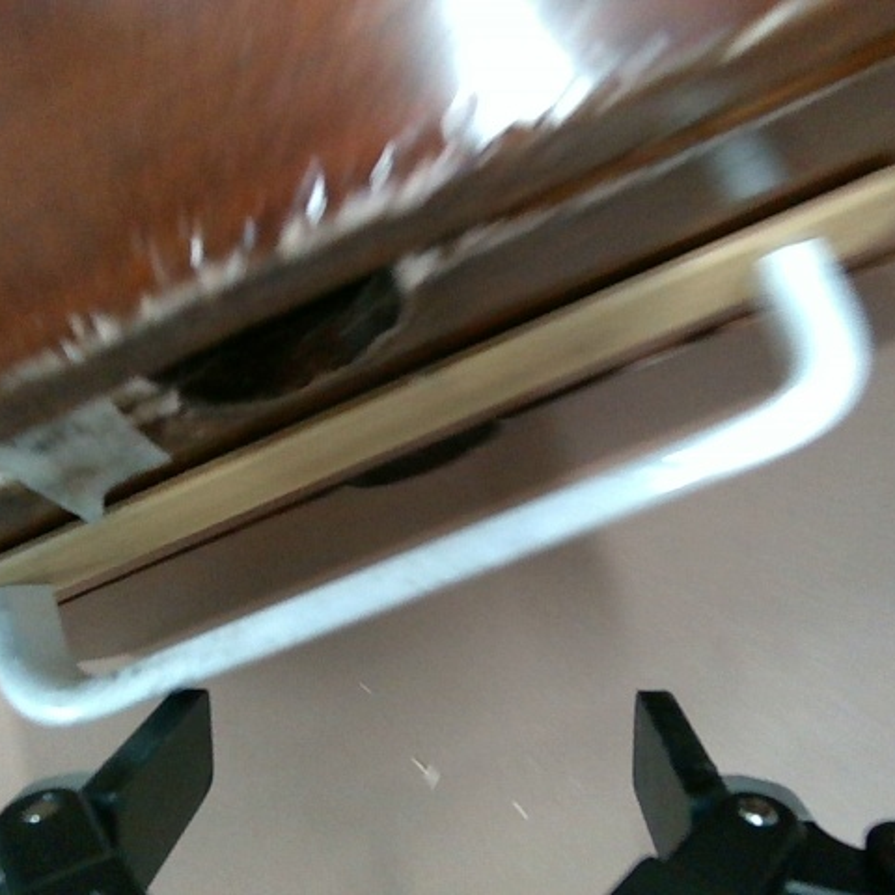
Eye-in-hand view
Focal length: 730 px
Figure out the distance from the fingertips to the white bar handle at pixel (426,562). Use millimeters. Answer in JSON. Answer: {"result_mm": 66}
